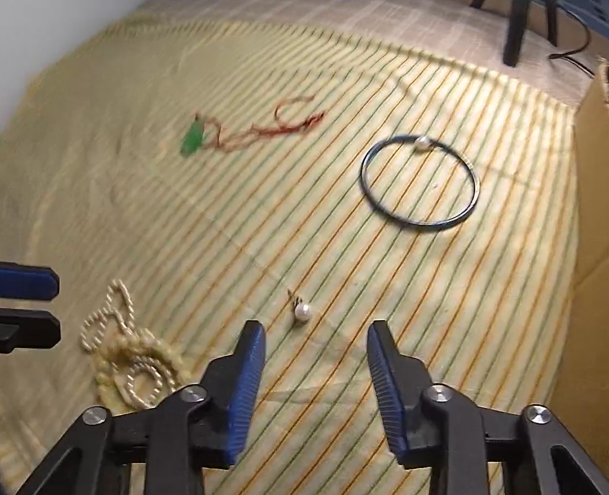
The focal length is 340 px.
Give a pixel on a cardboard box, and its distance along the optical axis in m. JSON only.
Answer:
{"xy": [598, 218], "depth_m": 0.124}

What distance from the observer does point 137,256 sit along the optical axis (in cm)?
19.0

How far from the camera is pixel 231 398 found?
0.275 feet

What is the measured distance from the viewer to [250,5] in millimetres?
328

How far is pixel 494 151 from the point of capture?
187 millimetres

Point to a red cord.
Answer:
(268, 131)

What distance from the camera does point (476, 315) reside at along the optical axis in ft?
0.479

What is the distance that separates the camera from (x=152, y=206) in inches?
8.05

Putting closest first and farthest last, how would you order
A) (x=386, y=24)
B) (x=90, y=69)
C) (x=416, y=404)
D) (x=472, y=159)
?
(x=416, y=404) < (x=472, y=159) < (x=386, y=24) < (x=90, y=69)

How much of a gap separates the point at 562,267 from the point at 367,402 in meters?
0.128

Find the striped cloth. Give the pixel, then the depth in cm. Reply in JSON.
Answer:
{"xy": [268, 218], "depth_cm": 18.6}

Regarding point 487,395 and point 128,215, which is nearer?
point 487,395

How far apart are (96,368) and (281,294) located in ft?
0.394

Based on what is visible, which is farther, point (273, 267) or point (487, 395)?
point (273, 267)

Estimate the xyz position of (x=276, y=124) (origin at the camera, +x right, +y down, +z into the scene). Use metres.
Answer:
(-0.019, -0.084, 0.220)

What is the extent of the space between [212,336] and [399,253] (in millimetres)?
103

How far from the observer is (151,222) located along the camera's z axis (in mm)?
199

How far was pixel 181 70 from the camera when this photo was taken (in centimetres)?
27.3

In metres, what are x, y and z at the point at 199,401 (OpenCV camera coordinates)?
(-0.027, 0.040, 0.079)

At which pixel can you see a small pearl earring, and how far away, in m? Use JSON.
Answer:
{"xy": [302, 312], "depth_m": 0.159}

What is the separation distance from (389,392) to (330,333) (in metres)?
0.074
